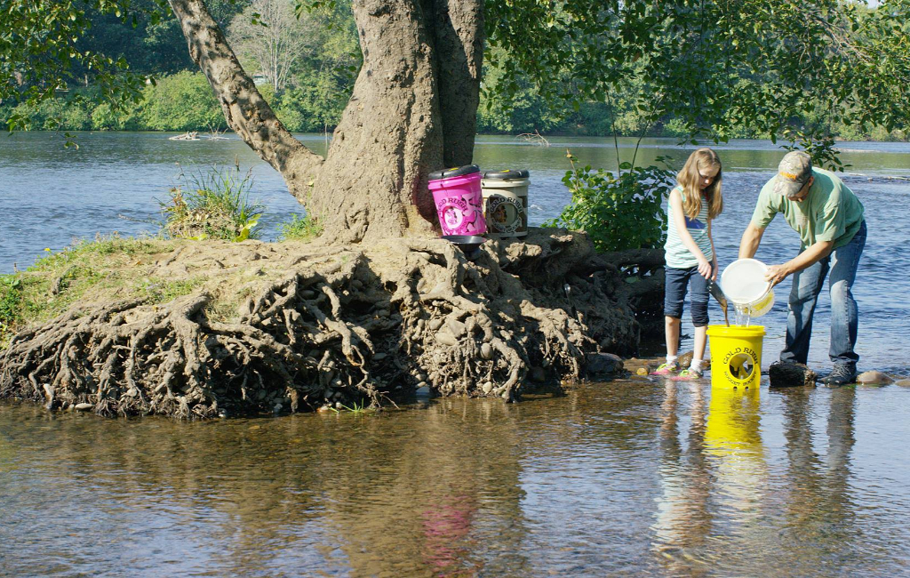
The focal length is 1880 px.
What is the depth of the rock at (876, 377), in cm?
1534.4
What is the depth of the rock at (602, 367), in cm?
1614.1
